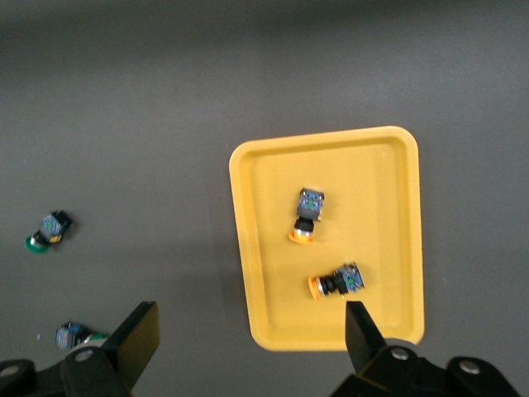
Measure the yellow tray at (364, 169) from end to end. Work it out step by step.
Physical size ≈ 33.8 cm
Edges: (321, 133), (341, 349)
Apparent size = √((341 - 321)² + (349 - 133)²) = 217 px
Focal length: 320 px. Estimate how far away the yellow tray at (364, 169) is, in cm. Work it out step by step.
Distance = focal length · physical size / apparent size = 320 · 33.8 / 217 = 49.8 cm
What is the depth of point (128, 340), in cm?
11.9
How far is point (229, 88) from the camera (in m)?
0.489
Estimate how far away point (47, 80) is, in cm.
53.6
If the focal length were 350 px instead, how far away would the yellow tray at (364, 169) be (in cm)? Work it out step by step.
Distance = focal length · physical size / apparent size = 350 · 33.8 / 217 = 54.5 cm
